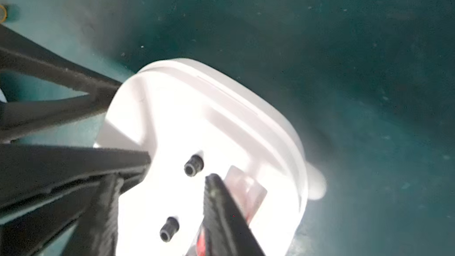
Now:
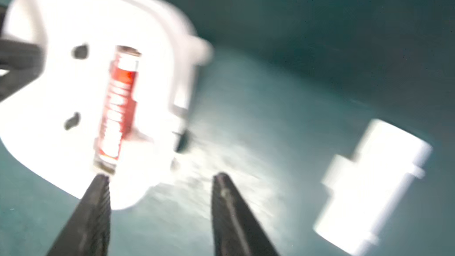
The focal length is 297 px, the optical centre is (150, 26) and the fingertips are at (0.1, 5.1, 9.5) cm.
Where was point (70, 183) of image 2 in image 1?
out of view
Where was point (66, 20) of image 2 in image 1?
[178, 123]
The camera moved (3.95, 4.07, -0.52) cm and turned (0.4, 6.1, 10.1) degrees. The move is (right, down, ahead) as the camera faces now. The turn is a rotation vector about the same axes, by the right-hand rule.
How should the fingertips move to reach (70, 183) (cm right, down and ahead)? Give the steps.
Match in image 1: out of view, so can't triangulate
Estimated depth: about 13.4 cm
Right of the camera: about -3.6 cm
Down from the camera: about 6.6 cm
From the fingertips = (right, down, depth) - fingertips = (-3.6, 6.6, 13.4) - (0.1, 5.1, 9.5) = (-3.7, 1.5, 3.9) cm
Between the fingers? no
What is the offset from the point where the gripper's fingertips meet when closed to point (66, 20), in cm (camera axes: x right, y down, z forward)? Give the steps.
Match in image 1: (178, 123)
Lens distortion: small
With the camera's turn undone = (178, 123) rotated by (-0.4, -6.1, -10.1) degrees = (163, 121)
Shift in y = 121 - 20 = 101 px
Pixels from centre = 121 - 26 = 95 px
Depth = (focal length * move down - pixels from centre * move ahead) / shift = (297 * 4.07 - 95 * (-0.52)) / 101 = (1208.79 - (-49.4)) / 101 = 1258.19 / 101 = 12.5 cm
Right of the camera = (x - centre x) * depth / focal length = (66 - 150) * 12.5 / 297 = -3.5 cm
Down from the camera = (y - centre y) * depth / focal length = (20 - 26) * 12.5 / 297 = -0.3 cm
From the fingertips = (right, down, depth) - fingertips = (-3.5, -0.3, 12.5) - (0.1, 5.1, 9.5) = (-3.6, -5.4, 3.0) cm
Between the fingers? no
